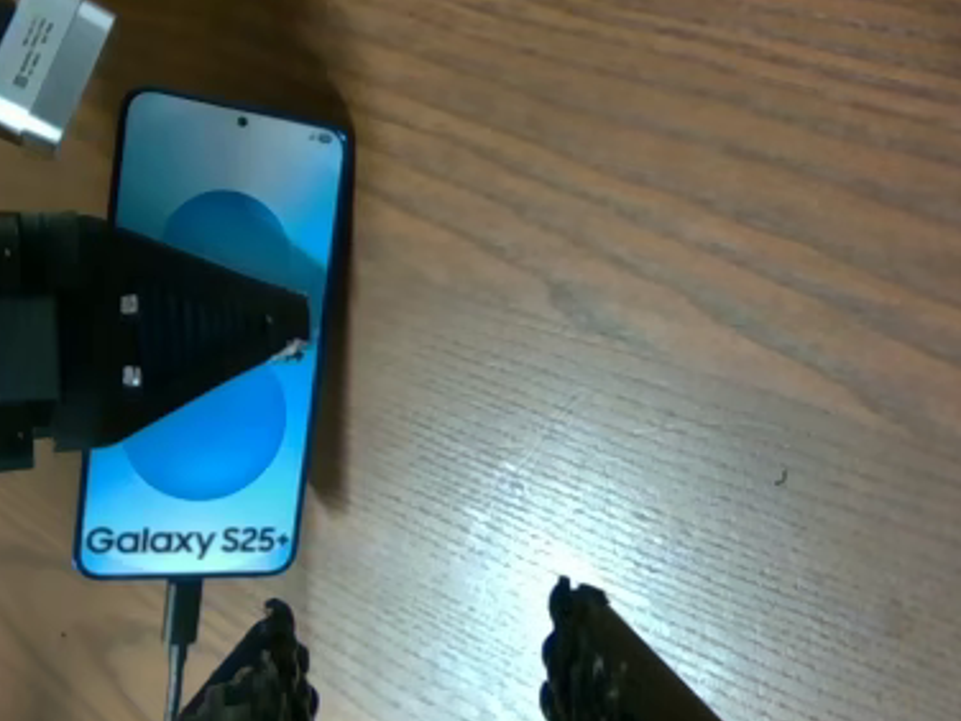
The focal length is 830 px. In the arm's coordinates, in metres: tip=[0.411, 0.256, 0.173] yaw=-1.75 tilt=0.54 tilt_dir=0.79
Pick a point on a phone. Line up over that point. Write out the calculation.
Phone: pixel (231, 172)
Going straight down, the gripper lands at: (662, 420)
Offset right in the picture ≈ -0.130 m
Offset up in the picture ≈ 0.075 m
Picture right, in the arm's axes = (cos(yaw), sin(yaw)) = (cos(-1.75), sin(-1.75)) = (-0.178, -0.984)
Picture up, in the arm's axes = (-sin(yaw), cos(yaw)) = (0.984, -0.178)
Move = offset right × picture right + offset up × picture up = -0.130 × (-0.178, -0.984) + 0.075 × (0.984, -0.178) = (0.097, 0.115) m
Target = tip + move = (0.411, 0.256) + (0.097, 0.115) = (0.508, 0.371) m
Length of the move = √(0.097² + 0.115²) = 0.150 m
Already lined up (within 0.02 m)? 0.150 ≥ 0.02, so no
